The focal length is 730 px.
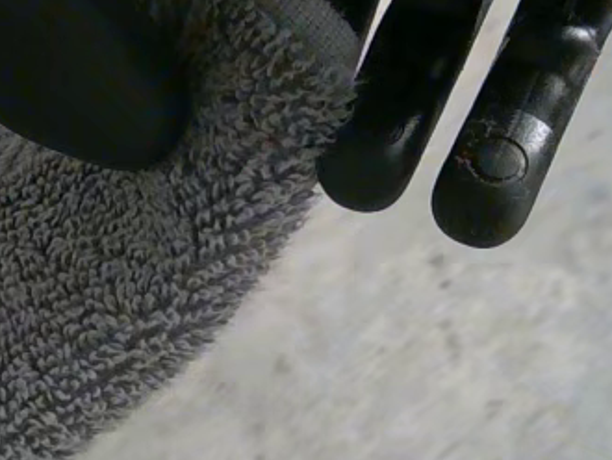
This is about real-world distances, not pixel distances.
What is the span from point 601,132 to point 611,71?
0.070 meters

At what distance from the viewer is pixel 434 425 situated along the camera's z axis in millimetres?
653

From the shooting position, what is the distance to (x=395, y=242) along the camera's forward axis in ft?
2.162

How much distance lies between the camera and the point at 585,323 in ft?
2.385

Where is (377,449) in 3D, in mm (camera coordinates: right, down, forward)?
(60, 187, 629)

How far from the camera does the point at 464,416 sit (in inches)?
26.19

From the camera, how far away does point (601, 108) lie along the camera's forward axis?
77.1cm

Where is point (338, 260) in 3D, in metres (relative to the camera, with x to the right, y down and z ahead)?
(0.027, 0.026, 0.635)

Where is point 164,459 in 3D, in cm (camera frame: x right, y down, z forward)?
(-11.0, 17.8, 56.1)

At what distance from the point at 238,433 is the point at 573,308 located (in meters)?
0.354

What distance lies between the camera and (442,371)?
2.170 ft

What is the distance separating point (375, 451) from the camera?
24.75 inches

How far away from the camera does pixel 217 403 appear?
58.2 cm

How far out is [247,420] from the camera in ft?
1.932
